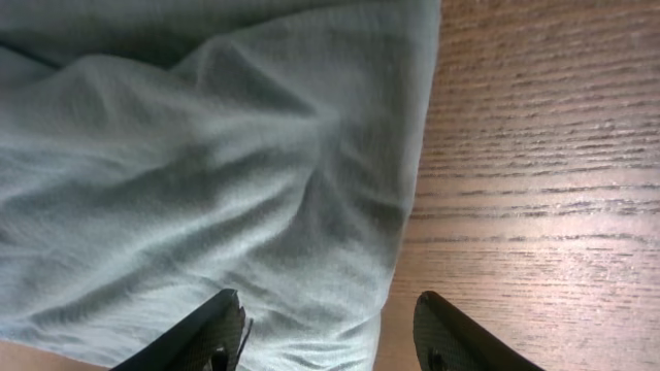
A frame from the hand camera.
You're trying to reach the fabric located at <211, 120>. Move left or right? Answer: Left.
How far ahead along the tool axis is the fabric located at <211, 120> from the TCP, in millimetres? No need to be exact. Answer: Approximately 21 mm.
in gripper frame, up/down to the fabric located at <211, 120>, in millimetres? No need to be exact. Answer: 48 mm up.
